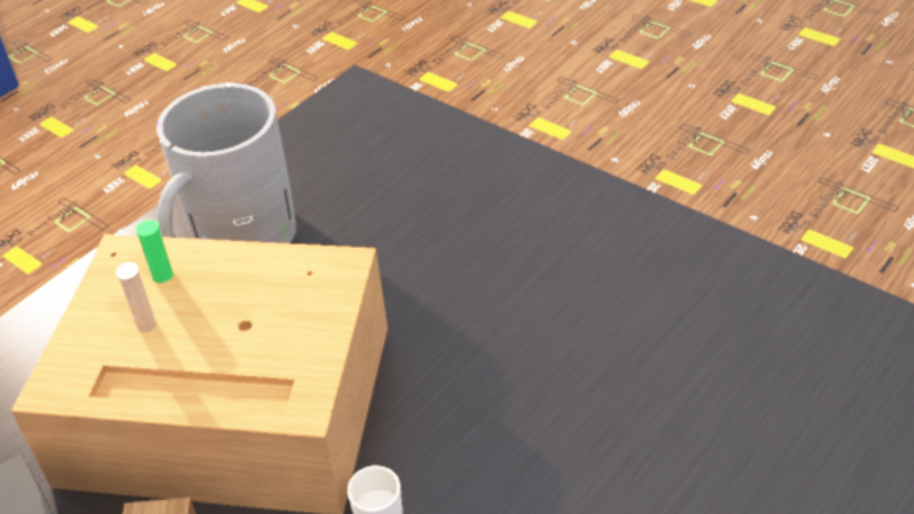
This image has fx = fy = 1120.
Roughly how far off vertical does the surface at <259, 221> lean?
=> 2 degrees.
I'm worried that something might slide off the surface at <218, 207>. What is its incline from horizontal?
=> 89 degrees.
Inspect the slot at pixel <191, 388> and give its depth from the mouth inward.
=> 0.7 centimetres.
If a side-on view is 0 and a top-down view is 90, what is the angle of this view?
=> 44 degrees.
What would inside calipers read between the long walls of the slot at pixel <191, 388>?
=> 2.5 centimetres.
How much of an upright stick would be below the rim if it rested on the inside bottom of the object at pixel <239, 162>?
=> 10.8 centimetres.
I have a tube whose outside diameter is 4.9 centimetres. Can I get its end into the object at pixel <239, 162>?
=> Yep.
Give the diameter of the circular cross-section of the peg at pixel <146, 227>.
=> 1.5 centimetres.
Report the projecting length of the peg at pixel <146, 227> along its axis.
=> 4.3 centimetres.
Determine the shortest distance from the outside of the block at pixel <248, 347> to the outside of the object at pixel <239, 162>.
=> 1.3 centimetres.
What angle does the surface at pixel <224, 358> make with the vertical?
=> 90 degrees.
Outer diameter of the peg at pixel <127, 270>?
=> 1.2 centimetres.
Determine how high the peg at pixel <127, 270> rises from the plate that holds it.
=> 4.8 centimetres.
